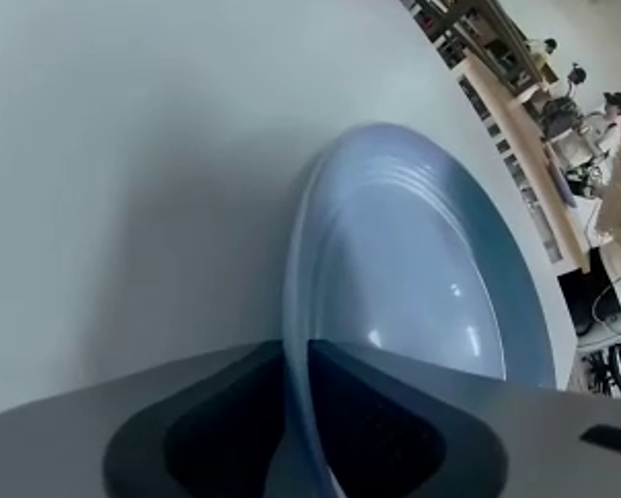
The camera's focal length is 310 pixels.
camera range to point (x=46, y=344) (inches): 3
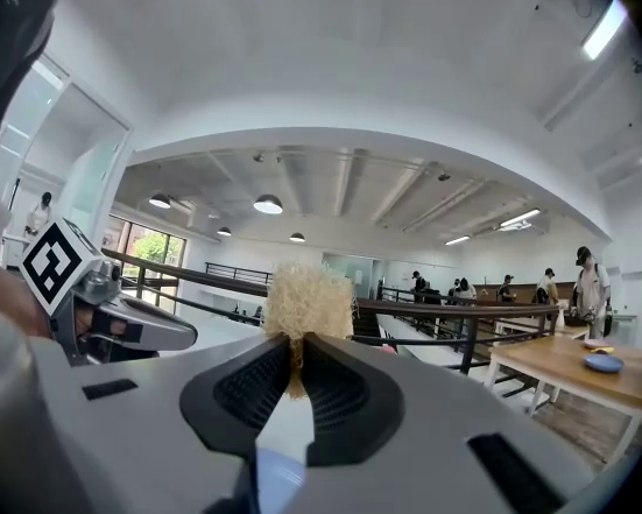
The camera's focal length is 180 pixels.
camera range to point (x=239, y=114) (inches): 45
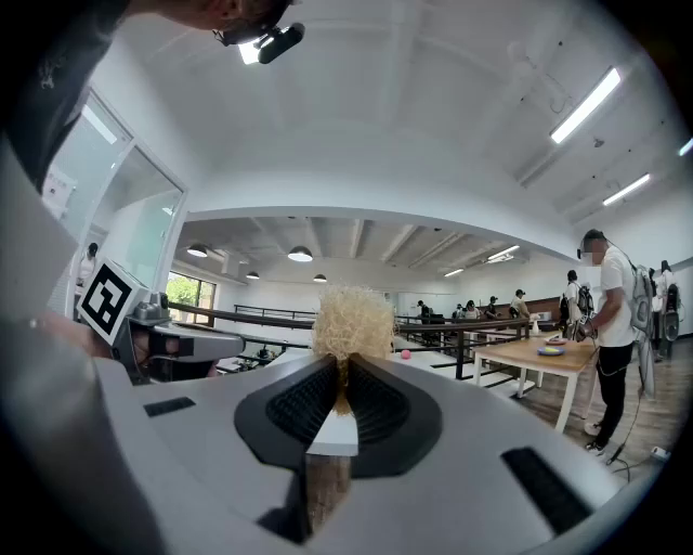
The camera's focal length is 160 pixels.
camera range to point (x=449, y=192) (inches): 69
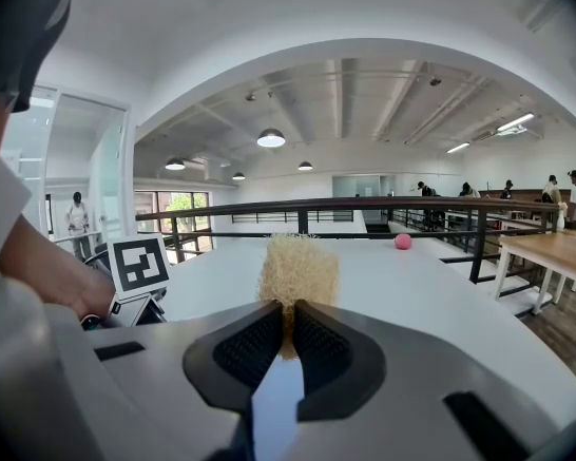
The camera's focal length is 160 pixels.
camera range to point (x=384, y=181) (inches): 228
